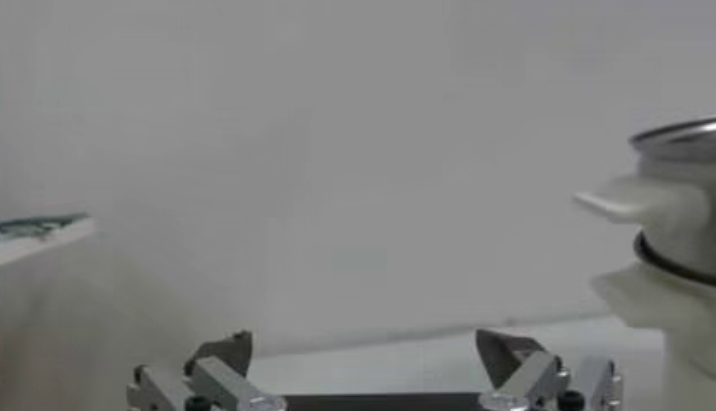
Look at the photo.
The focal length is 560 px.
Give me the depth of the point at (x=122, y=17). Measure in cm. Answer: 67.5 cm
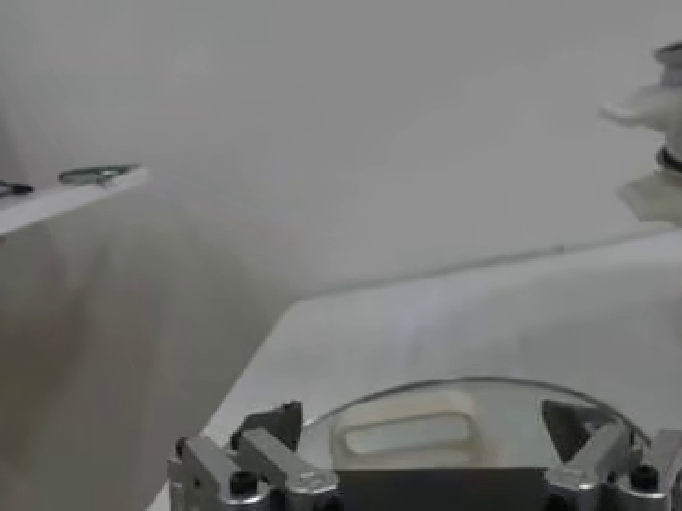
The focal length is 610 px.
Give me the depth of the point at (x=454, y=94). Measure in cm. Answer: 70.0 cm
